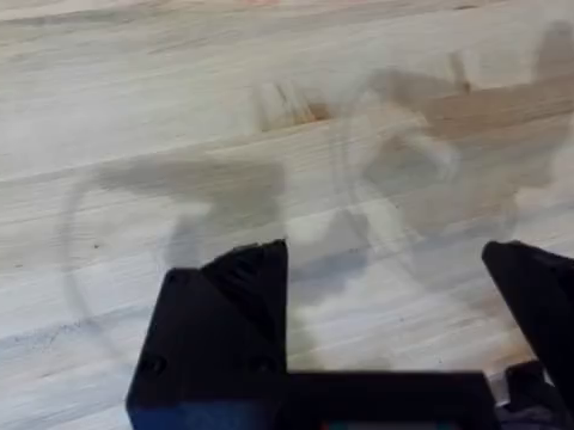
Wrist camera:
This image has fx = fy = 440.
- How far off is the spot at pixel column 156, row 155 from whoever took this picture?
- 16 inches
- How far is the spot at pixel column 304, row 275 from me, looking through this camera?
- 18 inches
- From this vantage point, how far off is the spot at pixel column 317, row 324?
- 18 inches
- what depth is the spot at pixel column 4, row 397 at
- 16 inches
